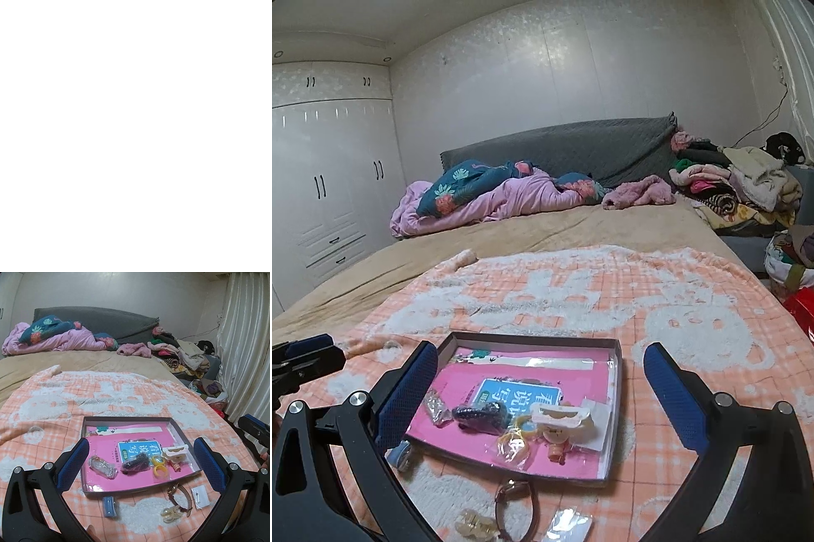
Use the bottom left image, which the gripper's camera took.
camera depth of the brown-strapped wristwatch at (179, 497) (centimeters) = 24.1
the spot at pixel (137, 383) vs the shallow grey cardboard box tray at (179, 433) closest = shallow grey cardboard box tray at (179, 433)
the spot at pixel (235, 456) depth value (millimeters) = 368
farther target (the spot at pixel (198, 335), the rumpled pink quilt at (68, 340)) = spot at pixel (198, 335)
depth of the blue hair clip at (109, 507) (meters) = 0.179
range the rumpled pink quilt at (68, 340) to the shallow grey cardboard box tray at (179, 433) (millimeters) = 1395
